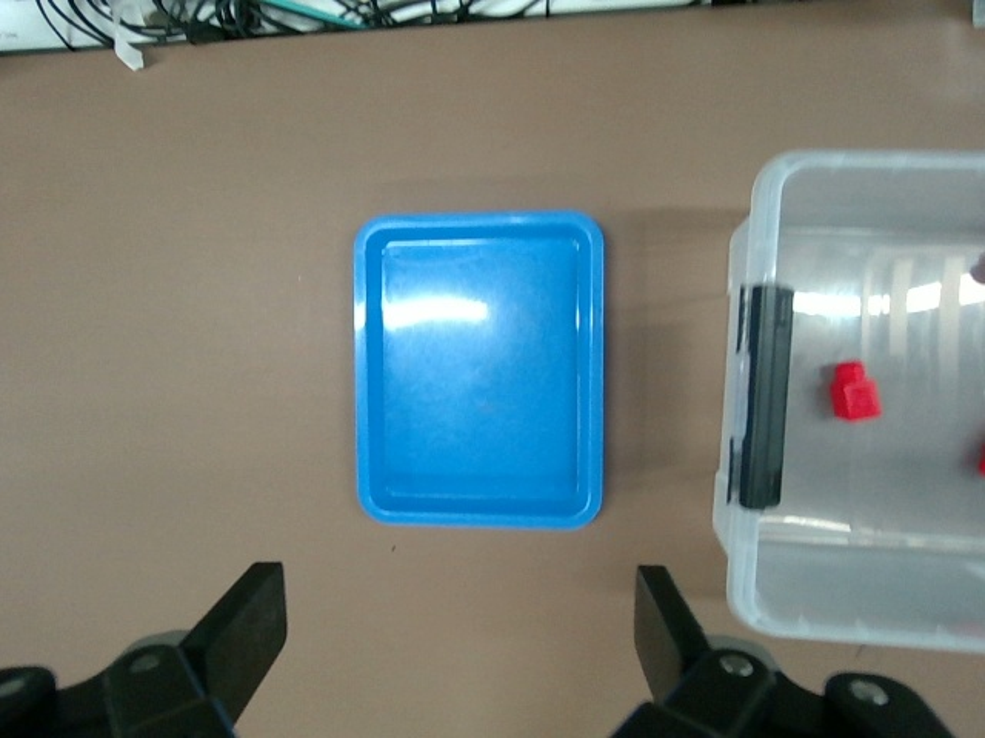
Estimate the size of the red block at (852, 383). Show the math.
Actual size ≈ 5.9 cm
Edges: (849, 361), (859, 420)
Size in pixels = sqrt((859 - 849)^2 + (420 - 361)^2) = 60 px
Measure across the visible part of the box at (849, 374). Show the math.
Actual size ≈ 38.0 cm
Edges: (849, 152), (849, 640)
Size in pixels = 640 - 152 = 488 px
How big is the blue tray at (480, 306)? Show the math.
Actual size ≈ 32.8 cm
Edges: (478, 214), (478, 525)
Size in pixels = 525 - 214 = 311 px
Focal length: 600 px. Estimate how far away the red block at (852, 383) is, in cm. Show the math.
Depth = focal length * actual size / size in pixels = 600 * 5.9 / 60 = 59.0 cm
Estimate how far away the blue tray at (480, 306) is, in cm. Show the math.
Depth = focal length * actual size / size in pixels = 600 * 32.8 / 311 = 63.3 cm
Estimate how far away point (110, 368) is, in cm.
69.5
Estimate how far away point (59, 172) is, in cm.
68.9
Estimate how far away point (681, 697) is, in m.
0.094
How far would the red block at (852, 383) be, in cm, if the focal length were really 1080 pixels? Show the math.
Depth = focal length * actual size / size in pixels = 1080 * 5.9 / 60 = 106.2 cm
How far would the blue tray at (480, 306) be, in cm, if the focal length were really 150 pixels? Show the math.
Depth = focal length * actual size / size in pixels = 150 * 32.8 / 311 = 15.8 cm
